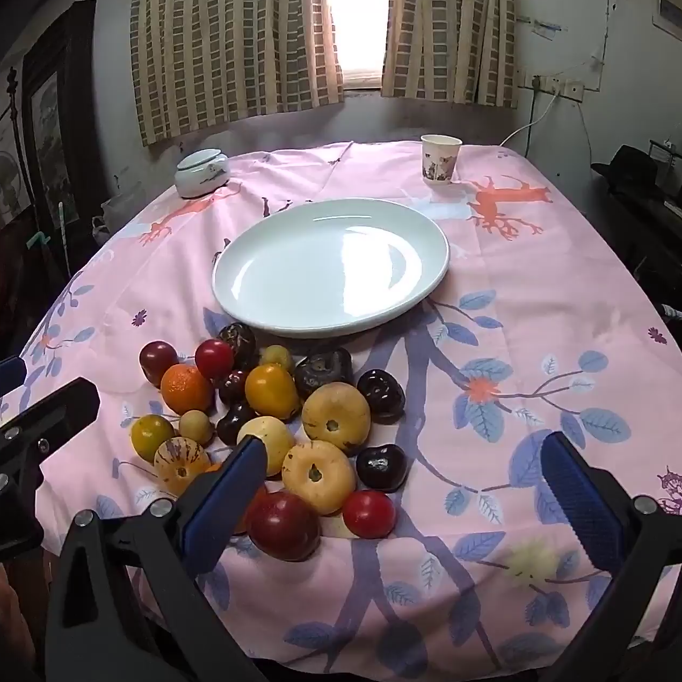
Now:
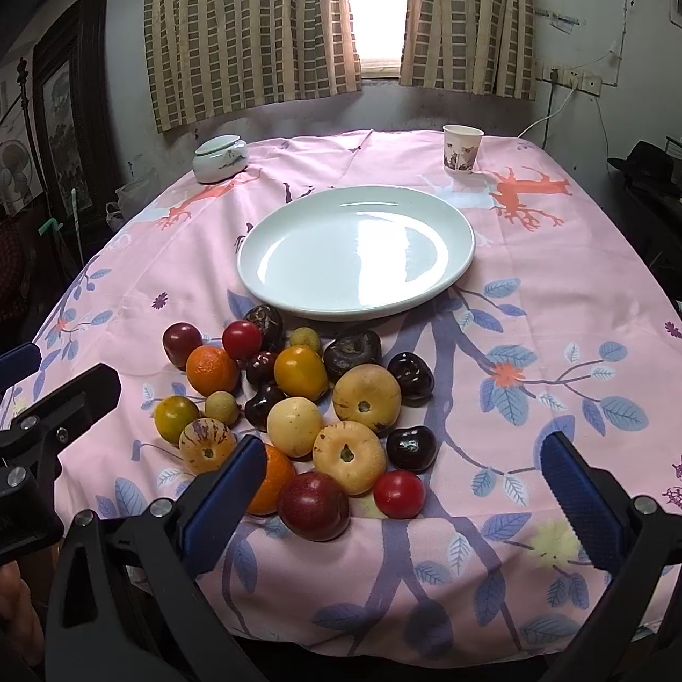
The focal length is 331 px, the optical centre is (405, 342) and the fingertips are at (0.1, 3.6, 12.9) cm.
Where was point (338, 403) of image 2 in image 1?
[306, 422]
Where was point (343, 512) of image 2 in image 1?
[311, 532]
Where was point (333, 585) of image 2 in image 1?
[304, 604]
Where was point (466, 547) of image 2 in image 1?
[437, 567]
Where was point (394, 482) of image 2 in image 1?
[363, 502]
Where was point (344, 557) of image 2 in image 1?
[314, 577]
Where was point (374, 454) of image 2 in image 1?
[342, 473]
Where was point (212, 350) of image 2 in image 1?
[185, 369]
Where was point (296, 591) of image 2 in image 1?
[268, 610]
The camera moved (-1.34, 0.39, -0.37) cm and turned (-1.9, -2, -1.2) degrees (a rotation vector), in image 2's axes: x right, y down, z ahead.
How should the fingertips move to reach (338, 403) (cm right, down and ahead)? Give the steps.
In image 1: (306, 422)
Lens distortion: too large to triangulate
Depth by eye ≈ 21.0 cm
Right of the camera ≈ -4.4 cm
Down from the camera ≈ 4.0 cm
From the fingertips = (right, down, depth) - fingertips = (-4.4, 4.0, 21.0) - (0.1, 3.6, 12.9) = (-4.5, 0.4, 8.1) cm
Would closing now pinch that exact spot? no
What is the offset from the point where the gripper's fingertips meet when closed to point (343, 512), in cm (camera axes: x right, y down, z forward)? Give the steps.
In image 1: (311, 532)
Lens distortion: too large to triangulate
Depth by eye ≈ 15.8 cm
Right of the camera ≈ -3.3 cm
Down from the camera ≈ 9.0 cm
From the fingertips = (right, down, depth) - fingertips = (-3.3, 9.0, 15.8) - (0.1, 3.6, 12.9) = (-3.4, 5.4, 2.9) cm
Would closing now pinch that exact spot? no
